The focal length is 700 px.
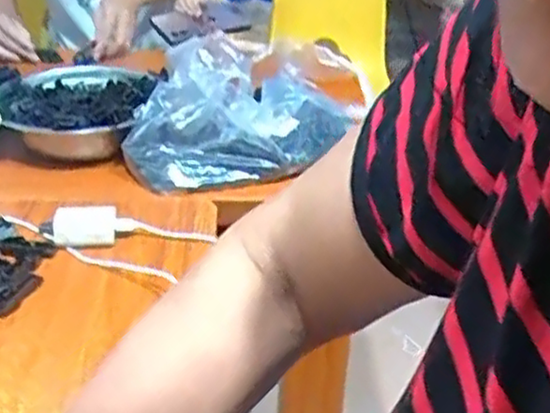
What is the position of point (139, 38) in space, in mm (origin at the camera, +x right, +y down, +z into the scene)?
(-253, -311, 1302)

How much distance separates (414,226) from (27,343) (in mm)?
371

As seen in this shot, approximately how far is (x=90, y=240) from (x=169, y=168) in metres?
0.141

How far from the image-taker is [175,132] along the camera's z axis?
752 millimetres

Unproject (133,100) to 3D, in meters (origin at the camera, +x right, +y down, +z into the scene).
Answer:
(-0.161, -0.120, 0.798)

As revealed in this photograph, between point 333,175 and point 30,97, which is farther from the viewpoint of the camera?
point 30,97

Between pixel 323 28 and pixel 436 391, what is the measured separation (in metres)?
2.003

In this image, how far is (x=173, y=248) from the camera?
25.76 inches

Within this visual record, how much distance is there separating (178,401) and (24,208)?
0.447 meters

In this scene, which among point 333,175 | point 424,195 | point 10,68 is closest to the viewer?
point 424,195

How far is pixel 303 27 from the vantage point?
6.814ft

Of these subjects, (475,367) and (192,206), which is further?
(192,206)

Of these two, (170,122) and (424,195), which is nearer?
(424,195)

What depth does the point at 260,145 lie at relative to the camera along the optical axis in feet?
2.525

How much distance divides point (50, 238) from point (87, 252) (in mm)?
36

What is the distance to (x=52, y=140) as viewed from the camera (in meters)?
0.768

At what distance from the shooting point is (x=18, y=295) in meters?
0.580

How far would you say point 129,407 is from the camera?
0.317 meters

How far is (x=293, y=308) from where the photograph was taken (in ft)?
1.174

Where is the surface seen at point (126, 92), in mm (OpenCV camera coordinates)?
(-172, -131, 806)

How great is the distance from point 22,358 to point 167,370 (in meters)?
0.242

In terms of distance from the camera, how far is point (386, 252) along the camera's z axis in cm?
30.2

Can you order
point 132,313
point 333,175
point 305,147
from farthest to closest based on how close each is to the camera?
point 305,147, point 132,313, point 333,175
